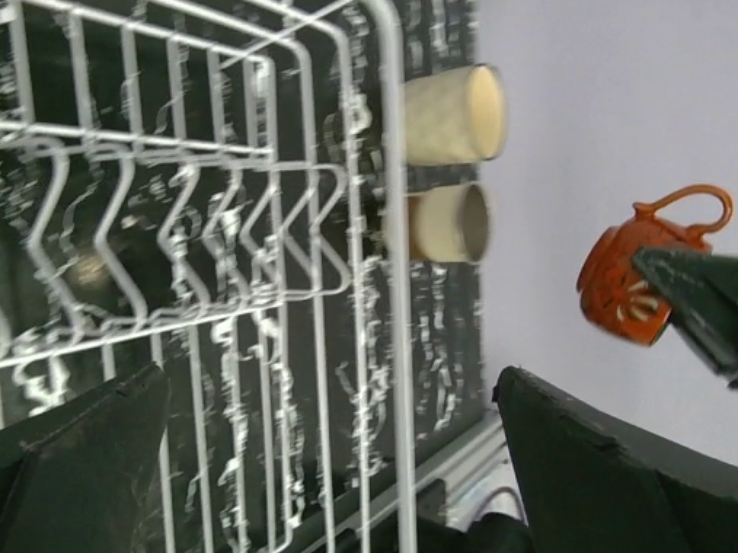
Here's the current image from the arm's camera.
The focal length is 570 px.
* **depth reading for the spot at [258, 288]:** 42.1 cm
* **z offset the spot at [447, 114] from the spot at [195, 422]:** 14.3 cm
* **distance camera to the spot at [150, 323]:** 34.5 cm
